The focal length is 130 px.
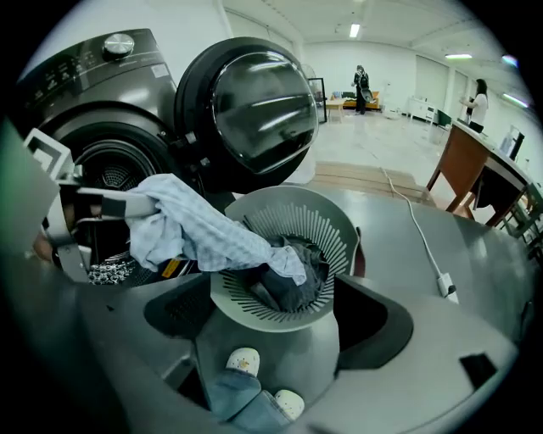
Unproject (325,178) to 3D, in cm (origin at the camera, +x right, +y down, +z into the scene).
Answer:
(43.0, -29.5, 94.1)

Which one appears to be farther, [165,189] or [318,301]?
[318,301]

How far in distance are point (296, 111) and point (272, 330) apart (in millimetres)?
500

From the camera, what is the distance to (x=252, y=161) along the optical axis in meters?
0.300

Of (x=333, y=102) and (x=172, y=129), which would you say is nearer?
(x=172, y=129)

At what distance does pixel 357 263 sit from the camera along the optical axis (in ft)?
0.747

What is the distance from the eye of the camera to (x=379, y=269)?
37.7cm

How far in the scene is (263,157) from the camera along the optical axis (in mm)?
313

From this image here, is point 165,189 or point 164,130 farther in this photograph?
point 164,130

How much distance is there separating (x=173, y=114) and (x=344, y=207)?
2.461 ft

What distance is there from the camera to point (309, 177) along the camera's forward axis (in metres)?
0.909

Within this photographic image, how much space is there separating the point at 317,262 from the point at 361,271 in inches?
7.70

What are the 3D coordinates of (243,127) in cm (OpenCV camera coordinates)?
(-6.0, -19.9, 25.2)

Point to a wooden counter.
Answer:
(475, 169)

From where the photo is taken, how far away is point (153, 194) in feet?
0.408

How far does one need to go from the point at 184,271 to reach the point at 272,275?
0.264 m

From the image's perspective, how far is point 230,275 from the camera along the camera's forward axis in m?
0.337

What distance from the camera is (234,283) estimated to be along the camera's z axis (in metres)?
0.332
